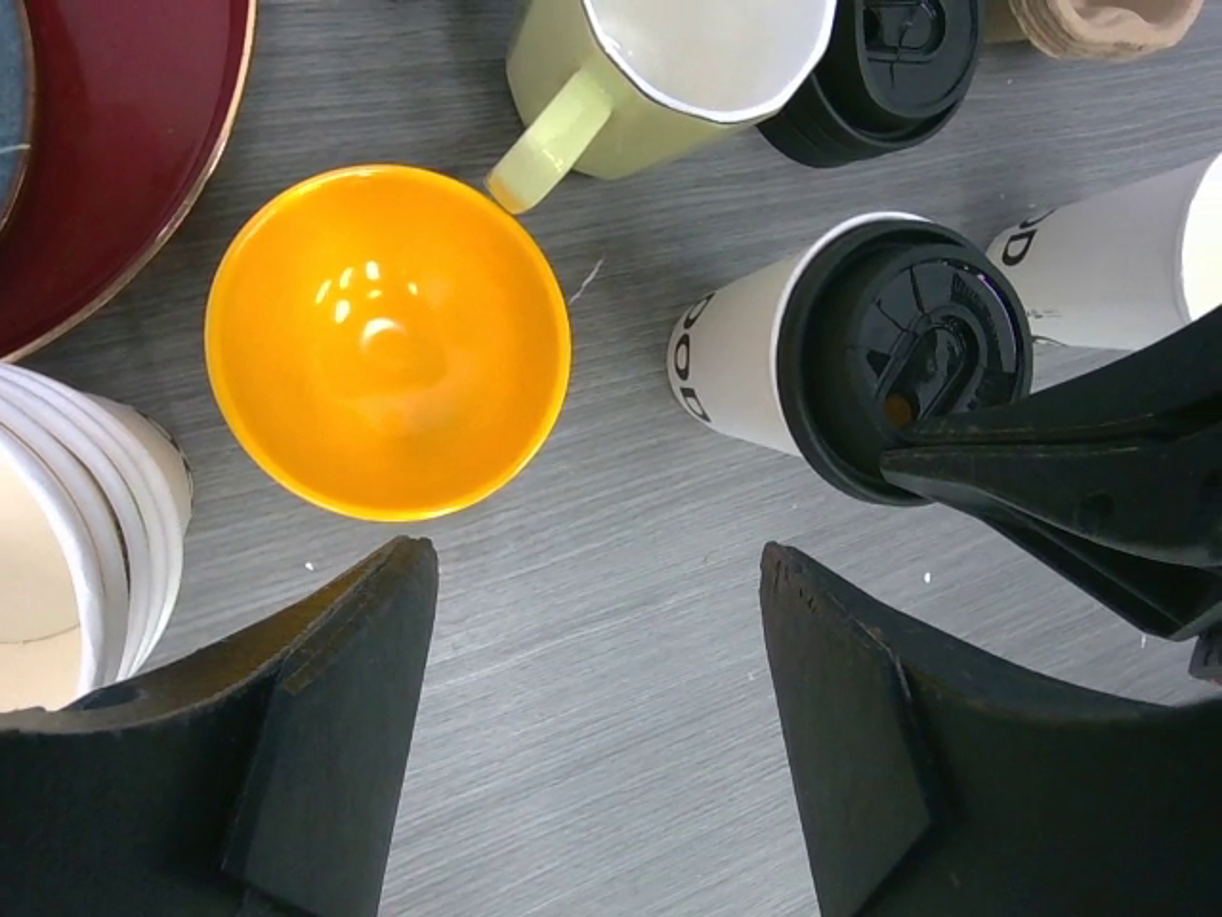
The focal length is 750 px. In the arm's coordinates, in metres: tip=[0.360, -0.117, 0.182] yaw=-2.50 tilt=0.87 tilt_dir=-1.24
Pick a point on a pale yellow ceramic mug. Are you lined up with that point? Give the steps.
Pale yellow ceramic mug: pixel (625, 85)
Going straight down, the gripper lands at: (487, 496)
Offset right in the picture ≈ 0.028 m
Offset up in the picture ≈ 0.116 m
Picture right, in the arm's axes = (cos(yaw), sin(yaw)) = (cos(-2.50), sin(-2.50)) = (-0.801, -0.598)
Picture up, in the arm's axes = (-sin(yaw), cos(yaw)) = (0.598, -0.801)
Move = offset right × picture right + offset up × picture up = 0.028 × (-0.801, -0.598) + 0.116 × (0.598, -0.801) = (0.047, -0.110) m
Goal = tip + move = (0.360, -0.117) + (0.047, -0.110) = (0.407, -0.227) m
Distance to move = √(0.047² + (-0.110)²) = 0.120 m
Lined up (within 0.02 m)? 0.120 ≥ 0.02, so no
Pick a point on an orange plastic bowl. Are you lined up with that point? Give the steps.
Orange plastic bowl: pixel (388, 329)
Going straight down, the gripper lands at: (487, 496)
Offset right in the picture ≈ -0.028 m
Offset up in the picture ≈ 0.057 m
Picture right, in the arm's axes = (cos(yaw), sin(yaw)) = (cos(-2.50), sin(-2.50)) = (-0.801, -0.598)
Picture up, in the arm's axes = (-sin(yaw), cos(yaw)) = (0.598, -0.801)
Move = offset right × picture right + offset up × picture up = -0.028 × (-0.801, -0.598) + 0.057 × (0.598, -0.801) = (0.057, -0.029) m
Goal = tip + move = (0.360, -0.117) + (0.057, -0.029) = (0.417, -0.146) m
Distance to move = √(0.057² + (-0.029)²) = 0.064 m
Lined up (within 0.02 m)? 0.064 ≥ 0.02, so no
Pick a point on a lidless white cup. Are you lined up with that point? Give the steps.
Lidless white cup: pixel (1114, 268)
Going straight down, the gripper lands at: (487, 496)
Offset right in the picture ≈ 0.262 m
Offset up in the picture ≈ 0.089 m
Picture right, in the arm's axes = (cos(yaw), sin(yaw)) = (cos(-2.50), sin(-2.50)) = (-0.801, -0.598)
Picture up, in the arm's axes = (-sin(yaw), cos(yaw)) = (0.598, -0.801)
Move = offset right × picture right + offset up × picture up = 0.262 × (-0.801, -0.598) + 0.089 × (0.598, -0.801) = (-0.157, -0.228) m
Goal = tip + move = (0.360, -0.117) + (-0.157, -0.228) = (0.203, -0.345) m
Distance to move = √((-0.157)² + (-0.228)²) = 0.277 m
Lined up (within 0.02 m)? 0.277 ≥ 0.02, so no
